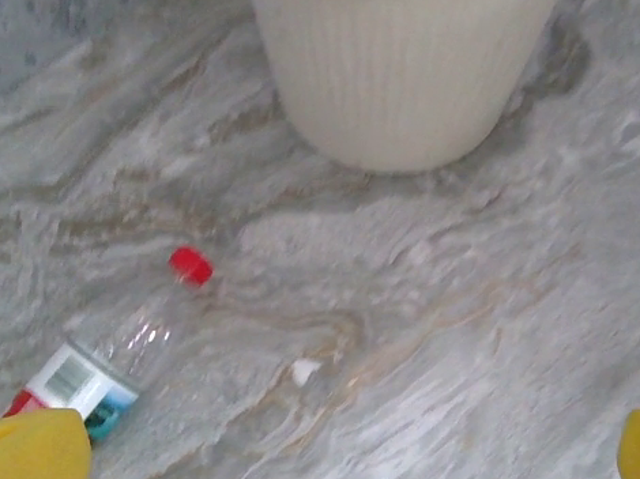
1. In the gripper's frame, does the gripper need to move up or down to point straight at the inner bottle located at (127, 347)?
down
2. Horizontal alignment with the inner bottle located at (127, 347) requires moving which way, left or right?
left
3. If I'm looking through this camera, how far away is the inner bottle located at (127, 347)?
40.9 centimeters
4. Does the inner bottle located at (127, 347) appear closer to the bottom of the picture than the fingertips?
no
